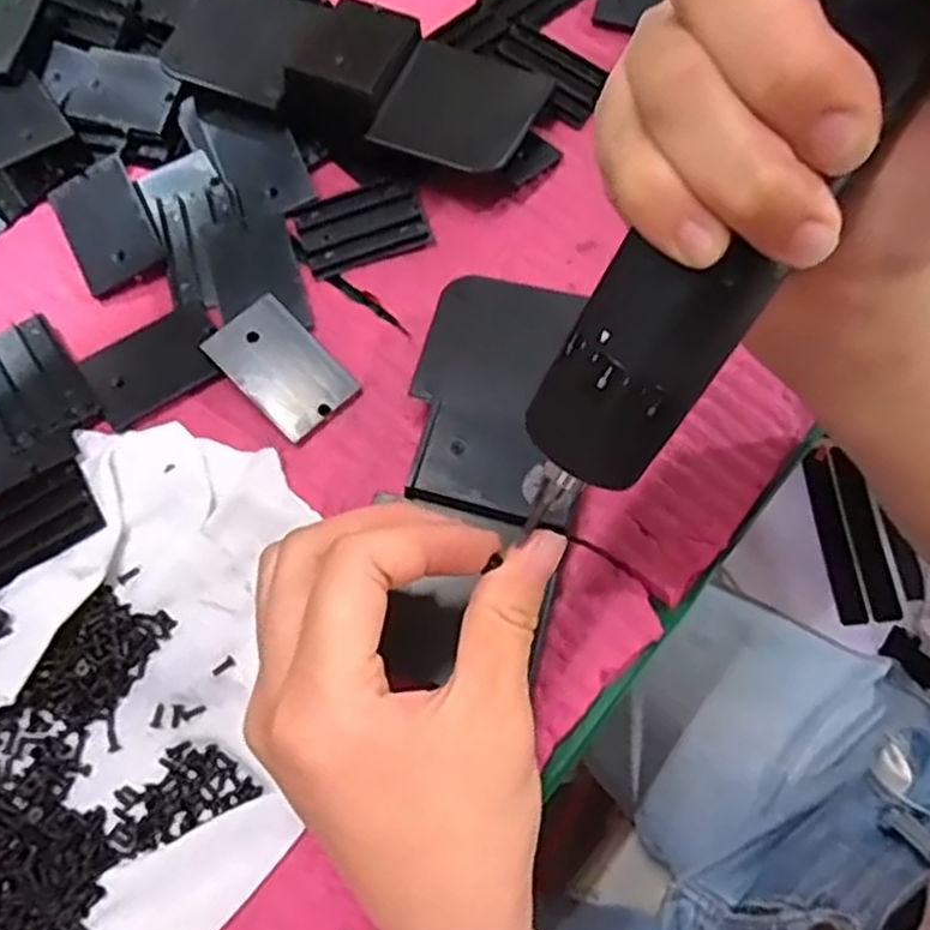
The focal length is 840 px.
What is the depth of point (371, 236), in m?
0.364
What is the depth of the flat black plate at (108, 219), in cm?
36.1
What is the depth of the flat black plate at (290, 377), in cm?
33.7
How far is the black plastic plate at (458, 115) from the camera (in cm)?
36.6
